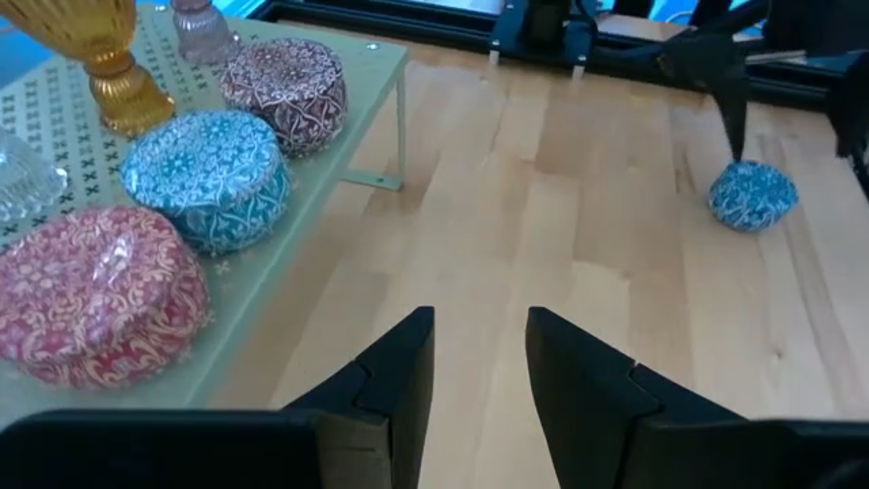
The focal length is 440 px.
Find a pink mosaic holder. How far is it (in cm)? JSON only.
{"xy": [103, 290], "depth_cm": 14.2}
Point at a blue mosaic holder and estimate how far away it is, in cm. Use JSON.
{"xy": [204, 170], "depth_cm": 17.6}
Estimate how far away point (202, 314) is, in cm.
17.1
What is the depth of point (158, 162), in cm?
17.8
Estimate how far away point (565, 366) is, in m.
0.080
